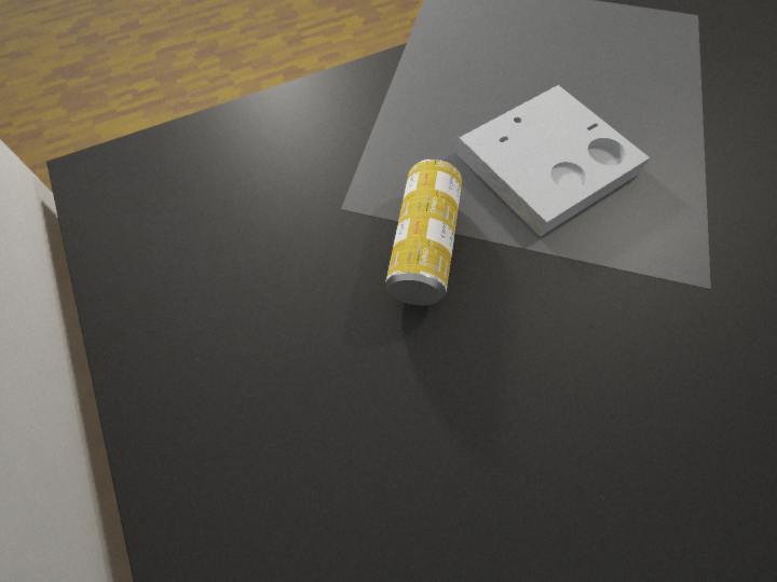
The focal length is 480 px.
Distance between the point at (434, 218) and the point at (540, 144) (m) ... 0.165
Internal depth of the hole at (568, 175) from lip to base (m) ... 0.005
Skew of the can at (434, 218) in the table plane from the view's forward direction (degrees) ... 11
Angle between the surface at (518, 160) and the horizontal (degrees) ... 0
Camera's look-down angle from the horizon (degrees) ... 62
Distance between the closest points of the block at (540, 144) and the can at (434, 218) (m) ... 0.037
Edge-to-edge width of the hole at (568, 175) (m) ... 0.035
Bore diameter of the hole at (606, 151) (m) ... 0.038
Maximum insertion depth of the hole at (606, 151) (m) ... 0.011
